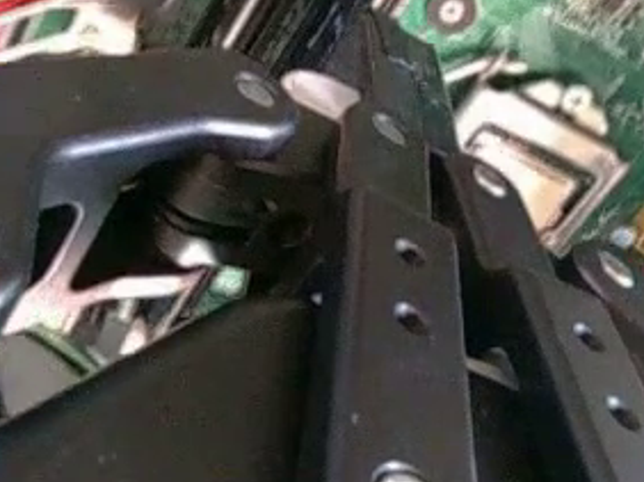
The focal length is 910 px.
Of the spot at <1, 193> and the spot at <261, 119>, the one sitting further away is the spot at <261, 119>.
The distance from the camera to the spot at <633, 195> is 234 millimetres.
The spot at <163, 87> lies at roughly 107 millimetres from the camera.
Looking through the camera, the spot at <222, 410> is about 77 millimetres away.
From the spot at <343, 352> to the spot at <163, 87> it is 44 millimetres.
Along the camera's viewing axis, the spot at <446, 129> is 141 millimetres out.
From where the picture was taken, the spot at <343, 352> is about 79 millimetres away.
